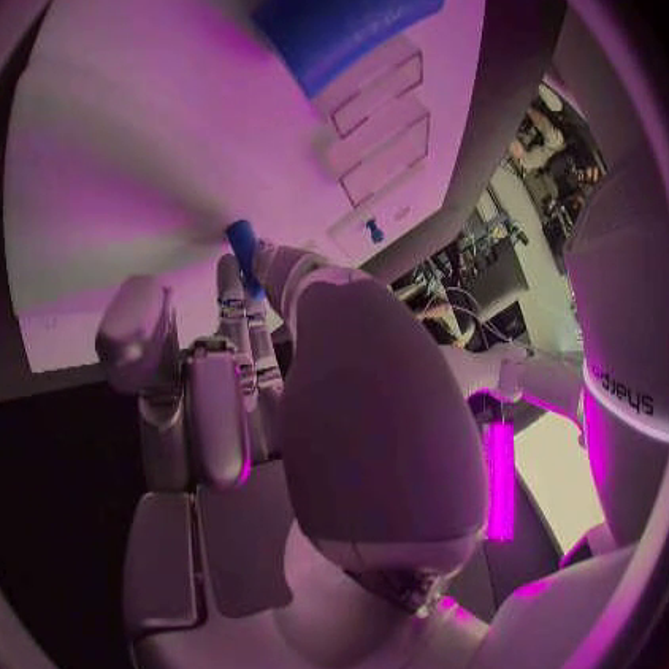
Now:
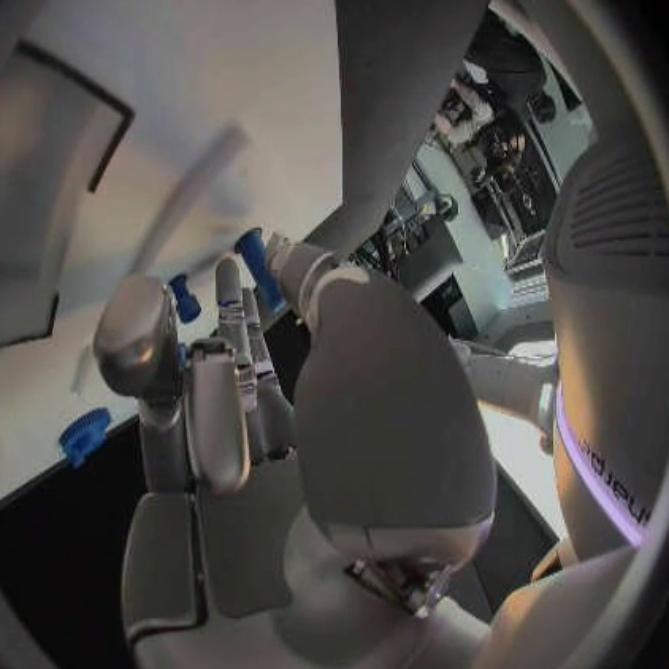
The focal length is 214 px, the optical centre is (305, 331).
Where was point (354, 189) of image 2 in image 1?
[448, 200]
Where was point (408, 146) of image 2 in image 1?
[485, 175]
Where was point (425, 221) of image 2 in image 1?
[495, 243]
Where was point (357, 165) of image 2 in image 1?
[454, 184]
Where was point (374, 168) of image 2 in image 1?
[463, 188]
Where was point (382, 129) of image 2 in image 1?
[471, 164]
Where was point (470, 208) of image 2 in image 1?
[540, 237]
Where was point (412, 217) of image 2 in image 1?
[483, 238]
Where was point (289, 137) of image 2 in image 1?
[435, 166]
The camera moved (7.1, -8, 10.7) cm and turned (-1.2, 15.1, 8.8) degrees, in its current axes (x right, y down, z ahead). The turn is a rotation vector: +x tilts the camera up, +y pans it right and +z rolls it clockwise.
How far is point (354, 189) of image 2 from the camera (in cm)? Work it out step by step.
In image 1: (448, 200)
Lens distortion: too large to triangulate
Depth by eye ≈ 21.9 cm
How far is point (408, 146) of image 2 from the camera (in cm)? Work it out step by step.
In image 1: (485, 175)
Lens distortion: too large to triangulate
Depth by eye ≈ 19.9 cm
